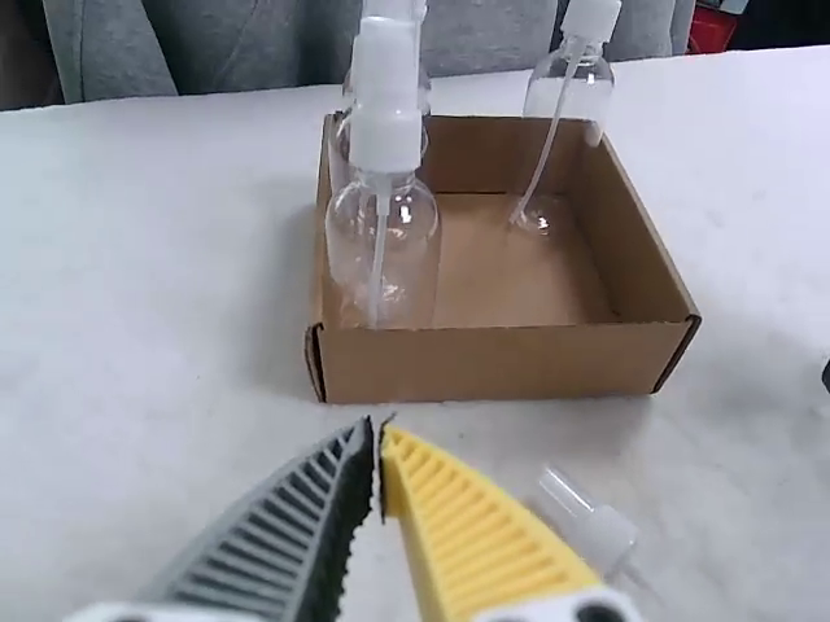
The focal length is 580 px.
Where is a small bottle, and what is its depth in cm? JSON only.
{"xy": [572, 80], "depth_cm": 31.0}
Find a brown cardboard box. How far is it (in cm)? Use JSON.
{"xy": [580, 311], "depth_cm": 31.6}
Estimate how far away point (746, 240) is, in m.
0.35
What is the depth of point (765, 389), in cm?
28.1
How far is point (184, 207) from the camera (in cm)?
37.0
